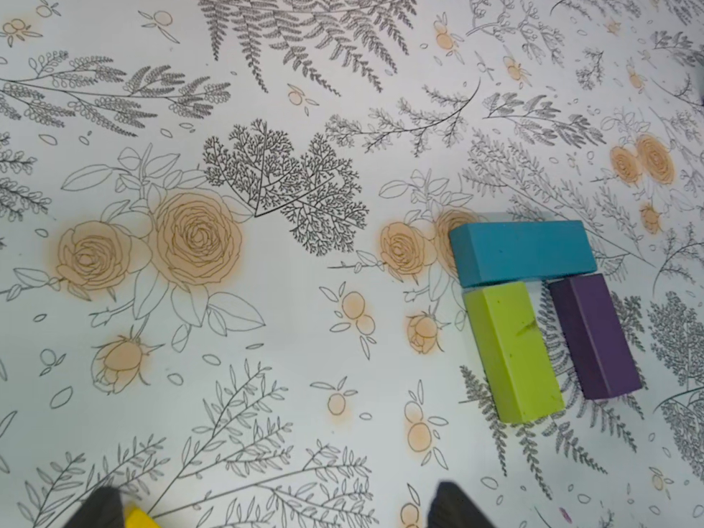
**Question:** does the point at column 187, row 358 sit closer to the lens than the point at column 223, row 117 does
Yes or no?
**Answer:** yes

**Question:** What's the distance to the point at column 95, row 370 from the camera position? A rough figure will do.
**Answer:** 16 cm

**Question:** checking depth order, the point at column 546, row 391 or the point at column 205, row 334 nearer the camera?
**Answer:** the point at column 205, row 334

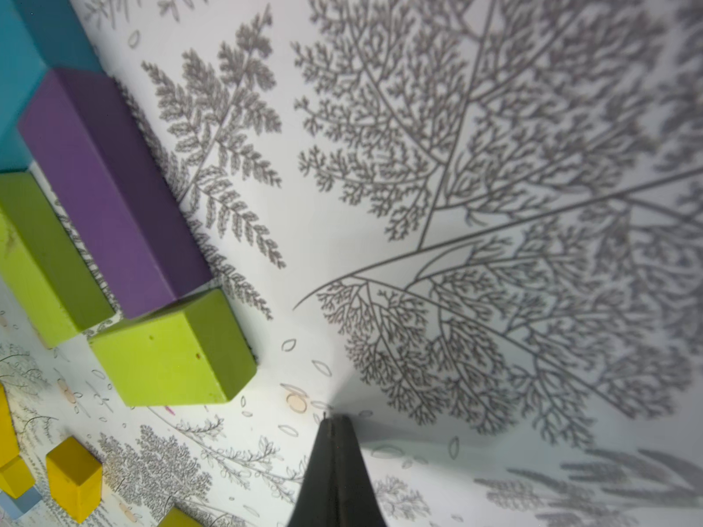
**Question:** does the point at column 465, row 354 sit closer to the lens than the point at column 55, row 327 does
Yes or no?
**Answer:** yes

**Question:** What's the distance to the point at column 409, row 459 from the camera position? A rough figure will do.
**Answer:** 9 cm

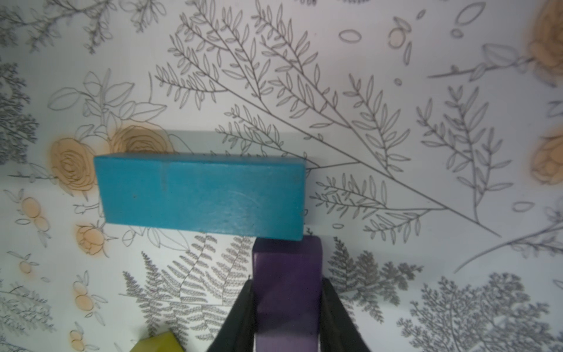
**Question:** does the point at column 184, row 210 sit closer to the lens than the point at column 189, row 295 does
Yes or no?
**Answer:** yes

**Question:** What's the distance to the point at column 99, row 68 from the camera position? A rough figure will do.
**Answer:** 9 cm

